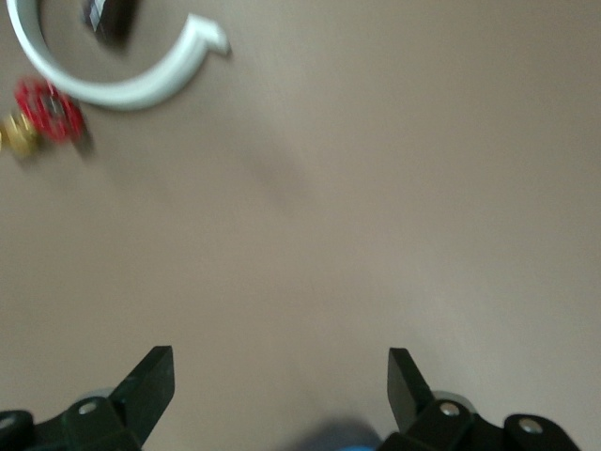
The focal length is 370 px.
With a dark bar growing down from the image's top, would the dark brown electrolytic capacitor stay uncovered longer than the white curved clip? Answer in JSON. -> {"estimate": "no"}
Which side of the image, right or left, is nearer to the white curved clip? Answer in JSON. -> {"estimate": "left"}
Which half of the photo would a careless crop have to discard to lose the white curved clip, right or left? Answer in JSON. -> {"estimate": "left"}
